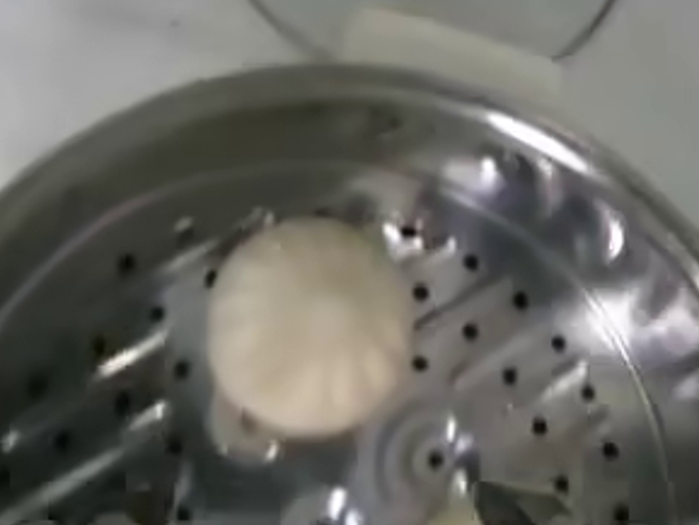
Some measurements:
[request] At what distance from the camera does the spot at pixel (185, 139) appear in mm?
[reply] roughly 250mm
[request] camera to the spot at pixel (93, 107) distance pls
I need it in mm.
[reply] roughly 452mm
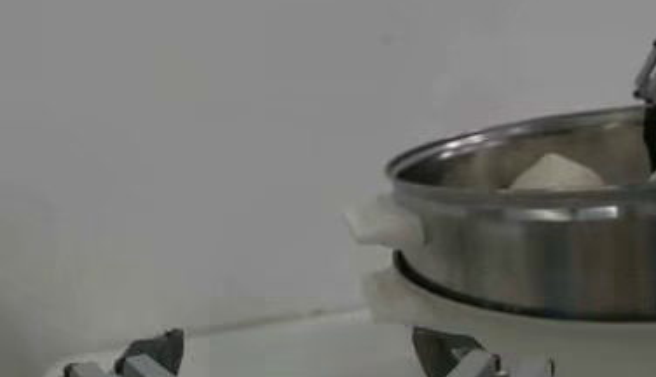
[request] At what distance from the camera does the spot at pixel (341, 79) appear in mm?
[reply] roughly 685mm
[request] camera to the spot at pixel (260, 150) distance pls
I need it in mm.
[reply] roughly 694mm
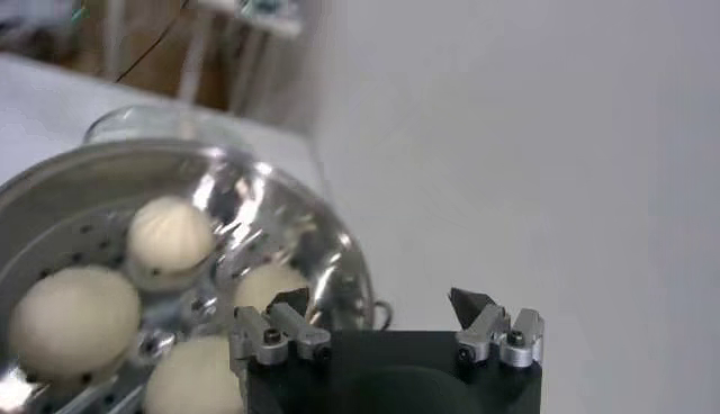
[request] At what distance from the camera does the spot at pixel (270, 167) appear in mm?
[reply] roughly 408mm
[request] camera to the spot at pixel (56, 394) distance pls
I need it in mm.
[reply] roughly 253mm
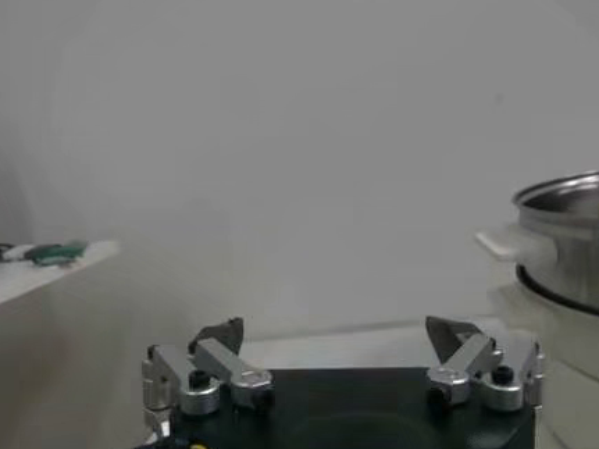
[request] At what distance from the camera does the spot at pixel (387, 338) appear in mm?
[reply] roughly 681mm
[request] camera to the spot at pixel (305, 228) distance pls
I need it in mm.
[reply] roughly 718mm
